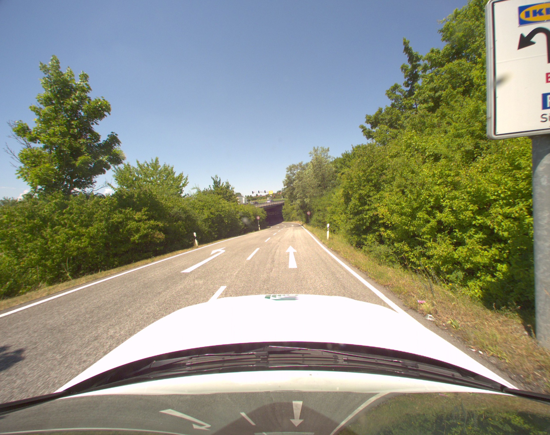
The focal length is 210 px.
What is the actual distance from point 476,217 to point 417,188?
5.80ft

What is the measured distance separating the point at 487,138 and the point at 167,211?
13.6 metres

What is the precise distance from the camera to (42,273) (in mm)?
6118

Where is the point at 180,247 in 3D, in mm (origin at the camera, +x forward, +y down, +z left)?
(12759, 1939, 6079)

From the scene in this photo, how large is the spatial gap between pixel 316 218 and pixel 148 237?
17383 mm

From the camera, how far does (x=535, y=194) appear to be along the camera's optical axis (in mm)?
3532

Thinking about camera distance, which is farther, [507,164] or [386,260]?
[386,260]

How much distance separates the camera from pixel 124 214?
8825 mm

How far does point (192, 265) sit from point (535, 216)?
8.28 meters

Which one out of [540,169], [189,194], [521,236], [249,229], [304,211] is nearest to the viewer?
[540,169]

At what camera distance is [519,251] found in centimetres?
379

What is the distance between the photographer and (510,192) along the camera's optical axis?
3925 mm

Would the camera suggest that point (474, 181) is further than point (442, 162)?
No

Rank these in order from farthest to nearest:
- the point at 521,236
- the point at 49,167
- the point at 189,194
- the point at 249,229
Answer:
the point at 249,229
the point at 189,194
the point at 49,167
the point at 521,236

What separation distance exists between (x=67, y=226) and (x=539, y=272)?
12.4 meters

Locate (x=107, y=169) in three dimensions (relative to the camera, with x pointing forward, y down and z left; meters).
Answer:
(10.80, -2.44, 9.02)

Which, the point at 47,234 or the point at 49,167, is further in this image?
the point at 49,167

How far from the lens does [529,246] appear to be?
12.2 ft

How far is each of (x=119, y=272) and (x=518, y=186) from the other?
32.9 ft

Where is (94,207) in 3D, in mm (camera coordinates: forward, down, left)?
(7944, -349, 7096)

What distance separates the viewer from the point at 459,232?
15.3 feet

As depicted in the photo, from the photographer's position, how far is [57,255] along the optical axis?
21.6 ft

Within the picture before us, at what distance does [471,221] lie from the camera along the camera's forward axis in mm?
4383
